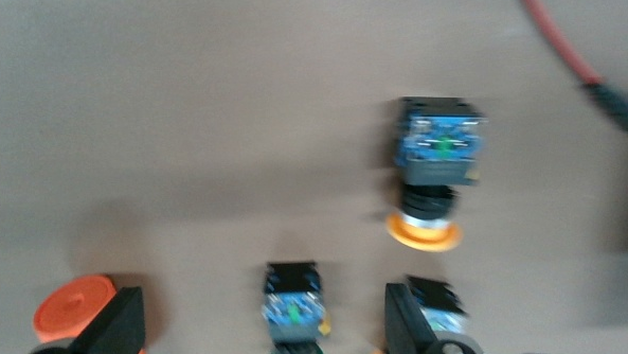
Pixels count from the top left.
How big is the gap between the gripper tips and the green-capped button at [294, 315]?
Answer: about 9.4 cm
